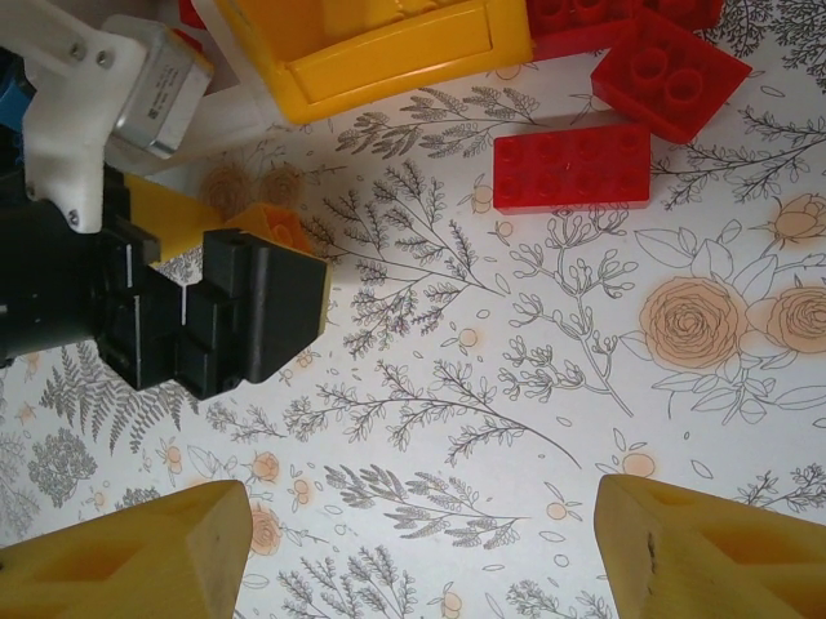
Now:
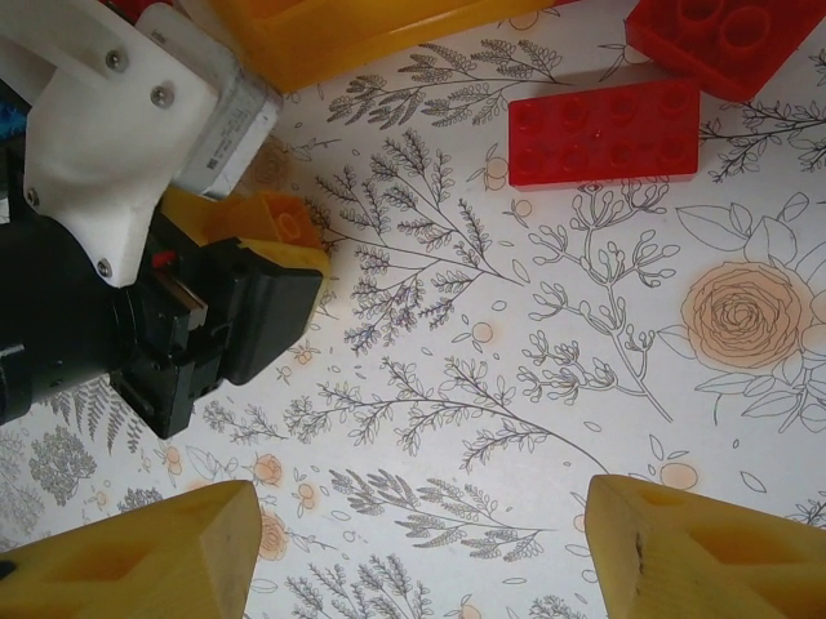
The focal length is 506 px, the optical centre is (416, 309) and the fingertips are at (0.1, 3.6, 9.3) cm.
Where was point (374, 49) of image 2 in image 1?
[380, 90]
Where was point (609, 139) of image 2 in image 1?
[577, 171]
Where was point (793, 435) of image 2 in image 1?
[734, 426]
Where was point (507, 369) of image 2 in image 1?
[489, 370]
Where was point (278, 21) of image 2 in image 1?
[298, 64]
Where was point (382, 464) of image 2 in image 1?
[374, 460]
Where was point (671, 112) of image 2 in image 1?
[628, 151]
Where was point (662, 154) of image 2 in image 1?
[621, 184]
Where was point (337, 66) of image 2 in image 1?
[347, 103]
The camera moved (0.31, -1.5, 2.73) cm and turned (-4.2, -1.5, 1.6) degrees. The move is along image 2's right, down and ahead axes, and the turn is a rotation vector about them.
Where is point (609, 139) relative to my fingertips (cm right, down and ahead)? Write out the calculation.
Match in image 1: (577, 171)
Lens distortion: small
Without the rotation = (577, 171) rotated by (4.2, 1.5, -1.6) degrees = (591, 124)
Shift in x = 591 - 609 = -18 px
Pixels from centre = 591 - 416 = 175 px
Depth = (focal length × move right - pixels from centre × move ahead) / shift = (506 × 0.31 - 175 × 2.73) / (-18) = (156.86 - 477.75) / (-18) = -320.89 / (-18) = 17.8 cm
Right of the camera = (x - centre x) × depth / focal length = (609 - 416) × 17.8 / 506 = 6.8 cm
Down from the camera = (y - centre y) × depth / focal length = (139 - 309) × 17.8 / 506 = -6.0 cm
Offset = (right, down, depth) - fingertips = (6.8, -6.0, 17.8) - (0.1, 3.6, 9.3) = (6.7, -9.6, 8.5) cm
Is that point where the fingertips would close? no
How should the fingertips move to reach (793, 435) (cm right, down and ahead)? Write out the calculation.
Match in image 1: (734, 426)
Lens distortion: small
Without the rotation = (734, 426) rotated by (4.2, 1.5, -1.6) degrees = (751, 380)
Shift in y = 380 - 435 = -55 px
Pixels from centre = 380 - 309 = 71 px
Depth = (focal length × move down - pixels from centre × move ahead) / shift = (506 × (-1.5) - 71 × 2.73) / (-55) = (-759 - 193.83) / (-55) = -952.83 / (-55) = 17.3 cm
Right of the camera ≈ 13.1 cm
Down from the camera ≈ 4.4 cm
Offset = (right, down, depth) - fingertips = (13.1, 4.4, 17.3) - (0.1, 3.6, 9.3) = (13.0, 0.8, 8.0) cm
Is that point where the fingertips would close? no
